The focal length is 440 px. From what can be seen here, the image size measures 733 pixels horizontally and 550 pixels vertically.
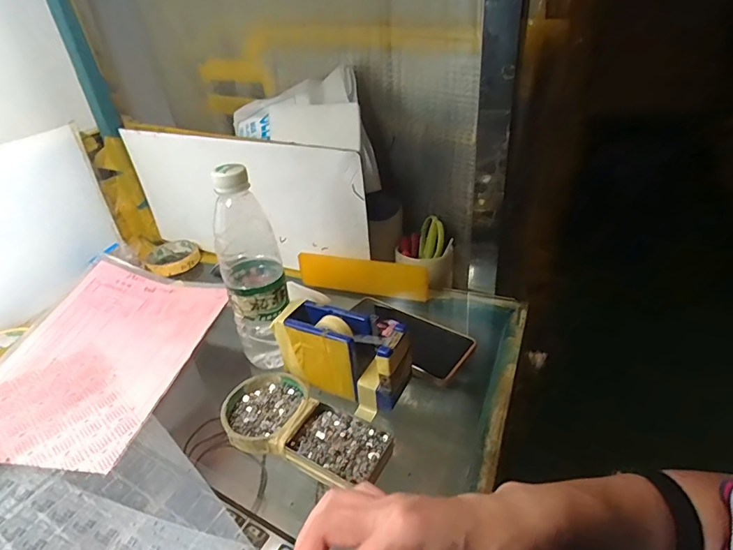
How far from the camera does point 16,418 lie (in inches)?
18.19

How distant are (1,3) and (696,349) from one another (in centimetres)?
193.2

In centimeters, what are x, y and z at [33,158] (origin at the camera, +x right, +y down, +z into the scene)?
(-49.7, -17.3, 65.8)

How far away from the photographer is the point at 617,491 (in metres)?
0.29

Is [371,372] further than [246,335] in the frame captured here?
No

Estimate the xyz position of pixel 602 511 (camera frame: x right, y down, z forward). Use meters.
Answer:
(0.143, 0.143, 0.267)

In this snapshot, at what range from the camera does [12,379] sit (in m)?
0.50

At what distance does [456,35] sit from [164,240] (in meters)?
0.59

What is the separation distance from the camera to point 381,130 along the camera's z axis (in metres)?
0.66

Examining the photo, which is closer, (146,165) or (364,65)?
(364,65)

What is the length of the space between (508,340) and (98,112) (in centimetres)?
69.5

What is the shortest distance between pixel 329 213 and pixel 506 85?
0.27 m

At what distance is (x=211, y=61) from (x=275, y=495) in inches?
27.62

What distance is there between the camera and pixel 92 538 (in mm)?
355

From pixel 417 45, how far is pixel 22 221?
63.2 cm

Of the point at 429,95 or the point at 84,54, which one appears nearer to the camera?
the point at 429,95

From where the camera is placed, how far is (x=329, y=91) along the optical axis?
639 mm

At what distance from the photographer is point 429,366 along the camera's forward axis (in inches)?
26.74

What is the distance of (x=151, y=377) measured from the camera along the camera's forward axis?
517mm

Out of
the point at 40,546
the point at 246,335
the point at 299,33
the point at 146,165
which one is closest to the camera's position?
the point at 40,546

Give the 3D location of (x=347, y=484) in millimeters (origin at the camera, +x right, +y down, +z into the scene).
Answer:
(-16, 173, 365)

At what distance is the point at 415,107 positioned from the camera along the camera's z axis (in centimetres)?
60.7

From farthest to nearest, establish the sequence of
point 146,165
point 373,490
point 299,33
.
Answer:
point 146,165
point 299,33
point 373,490
